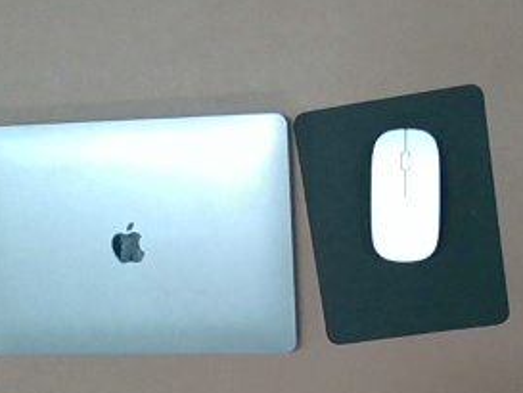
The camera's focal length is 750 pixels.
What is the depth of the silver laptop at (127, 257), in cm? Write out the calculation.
True size ~ 20.9 cm
Opposite edges: (122, 122), (132, 352)
Apparent size = sqrt((132 - 122)**2 + (352 - 122)**2) = 230 px
Distance = focal length * true size / apparent size = 750 * 20.9 / 230 = 68.2 cm
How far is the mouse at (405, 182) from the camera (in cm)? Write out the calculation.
True size ~ 11.3 cm
Opposite edges: (405, 129), (405, 261)
Apparent size = 261 - 129 = 132 px
Distance = focal length * true size / apparent size = 750 * 11.3 / 132 = 64.2 cm
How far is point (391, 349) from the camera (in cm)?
67.6
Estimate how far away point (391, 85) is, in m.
0.63
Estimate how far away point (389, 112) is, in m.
0.64
